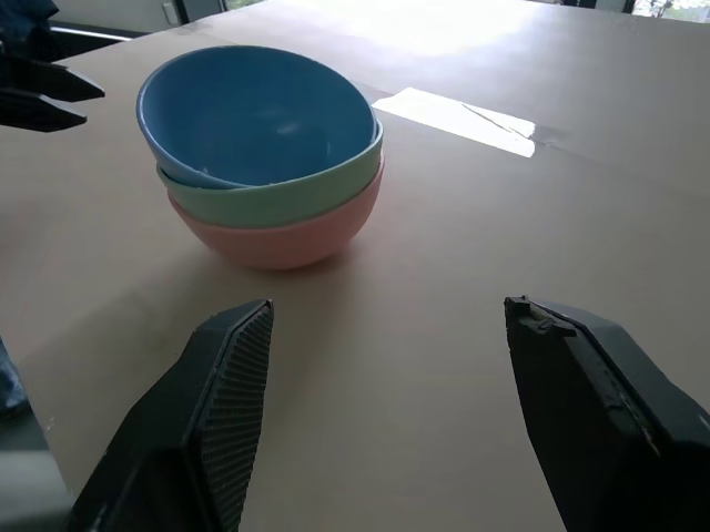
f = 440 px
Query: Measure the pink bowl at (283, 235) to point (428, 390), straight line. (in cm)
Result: My estimate is 10.6 centimetres.
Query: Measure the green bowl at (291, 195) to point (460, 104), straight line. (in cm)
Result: My estimate is 28.3 centimetres.
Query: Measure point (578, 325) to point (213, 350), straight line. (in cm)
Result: My estimate is 6.3 centimetres.
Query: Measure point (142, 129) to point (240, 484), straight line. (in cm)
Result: My estimate is 19.9 centimetres.
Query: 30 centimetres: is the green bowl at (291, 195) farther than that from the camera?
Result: No
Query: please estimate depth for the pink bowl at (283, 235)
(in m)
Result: It's about 0.228 metres away.
